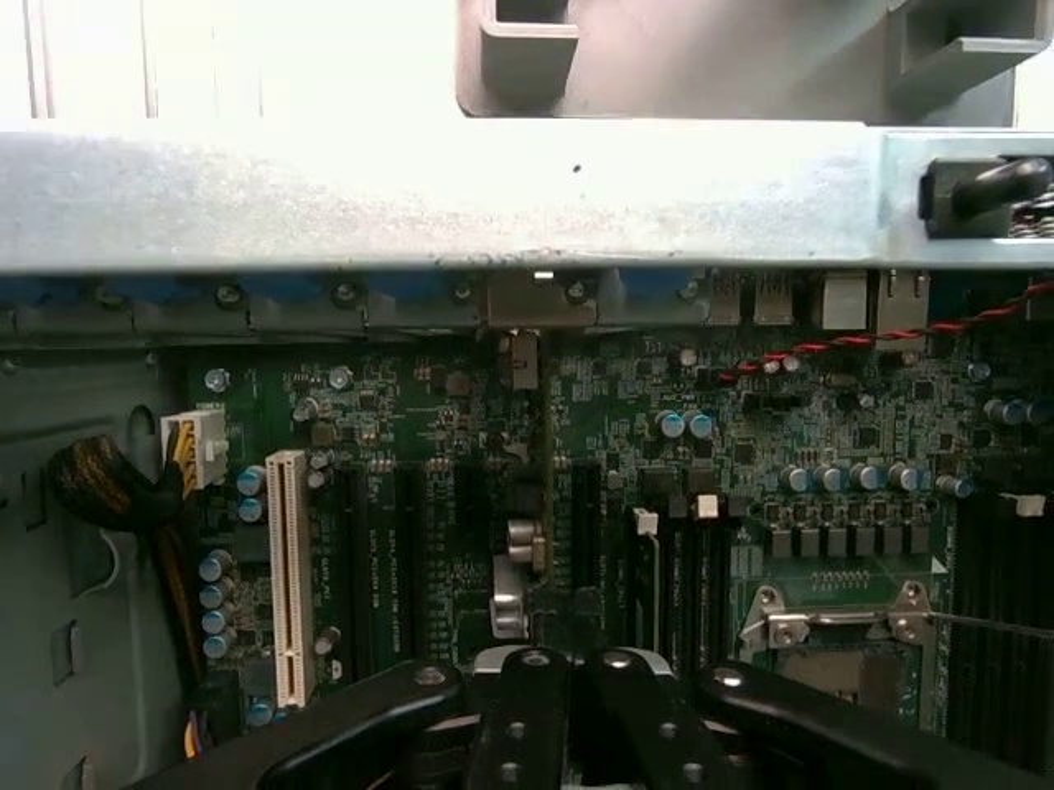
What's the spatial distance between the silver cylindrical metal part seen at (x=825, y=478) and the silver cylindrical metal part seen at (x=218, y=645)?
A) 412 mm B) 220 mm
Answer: B)
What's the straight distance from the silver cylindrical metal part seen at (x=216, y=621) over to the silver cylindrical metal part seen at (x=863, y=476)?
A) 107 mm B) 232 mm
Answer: B)
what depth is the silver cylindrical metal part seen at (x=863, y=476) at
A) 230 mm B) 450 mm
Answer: A)
